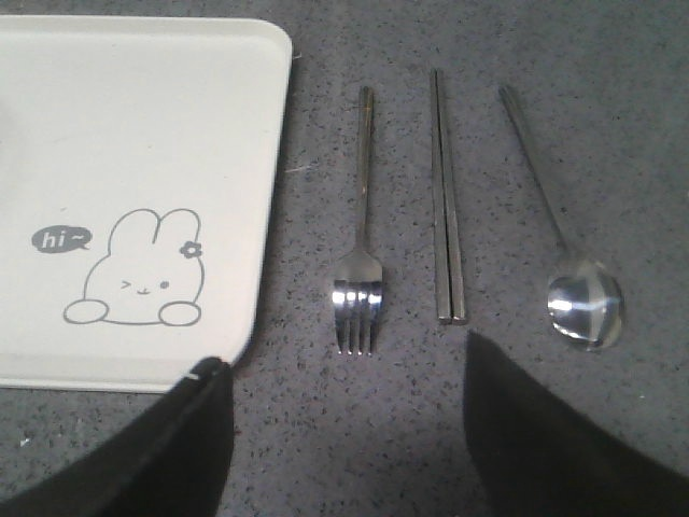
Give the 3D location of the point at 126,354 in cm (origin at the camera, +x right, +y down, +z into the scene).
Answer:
(-10.1, 5.1, 25.2)

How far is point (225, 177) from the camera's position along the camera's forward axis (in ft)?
1.02

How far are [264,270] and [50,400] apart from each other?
113 mm

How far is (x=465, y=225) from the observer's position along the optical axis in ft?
0.95

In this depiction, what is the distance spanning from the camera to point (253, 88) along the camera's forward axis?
13.81 inches

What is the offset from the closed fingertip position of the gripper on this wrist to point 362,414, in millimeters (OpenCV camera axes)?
(6, 43, 119)

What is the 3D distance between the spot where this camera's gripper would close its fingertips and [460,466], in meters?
0.13

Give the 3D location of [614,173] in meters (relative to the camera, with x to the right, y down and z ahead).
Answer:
(0.158, -0.042, 0.309)

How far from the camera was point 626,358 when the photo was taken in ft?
0.81

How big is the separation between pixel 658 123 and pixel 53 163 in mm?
368

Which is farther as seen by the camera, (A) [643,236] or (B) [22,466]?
(A) [643,236]

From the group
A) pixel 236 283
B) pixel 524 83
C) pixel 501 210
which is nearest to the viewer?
pixel 236 283

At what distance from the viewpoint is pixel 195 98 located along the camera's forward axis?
34.7 cm

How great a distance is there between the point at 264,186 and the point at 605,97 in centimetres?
22.6

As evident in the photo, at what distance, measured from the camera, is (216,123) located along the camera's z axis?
334mm

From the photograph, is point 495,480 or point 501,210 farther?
point 501,210

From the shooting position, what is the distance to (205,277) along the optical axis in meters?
0.27

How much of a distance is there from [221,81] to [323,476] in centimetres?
25.6

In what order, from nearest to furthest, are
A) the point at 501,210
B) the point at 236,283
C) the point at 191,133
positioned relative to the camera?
the point at 236,283 < the point at 501,210 < the point at 191,133

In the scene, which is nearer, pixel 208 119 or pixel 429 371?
pixel 429 371

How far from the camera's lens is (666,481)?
0.07 metres

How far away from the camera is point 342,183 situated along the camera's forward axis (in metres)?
0.31

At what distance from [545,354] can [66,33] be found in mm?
378

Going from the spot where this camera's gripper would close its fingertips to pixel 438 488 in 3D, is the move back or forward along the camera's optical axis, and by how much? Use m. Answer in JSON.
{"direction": "forward", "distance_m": 0.102}

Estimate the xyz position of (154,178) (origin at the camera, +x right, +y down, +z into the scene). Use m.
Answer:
(-0.109, -0.039, 0.310)

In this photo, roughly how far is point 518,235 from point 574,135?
0.09 m

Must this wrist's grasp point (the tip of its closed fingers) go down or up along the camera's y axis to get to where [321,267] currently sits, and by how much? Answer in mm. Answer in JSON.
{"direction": "up", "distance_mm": 21}
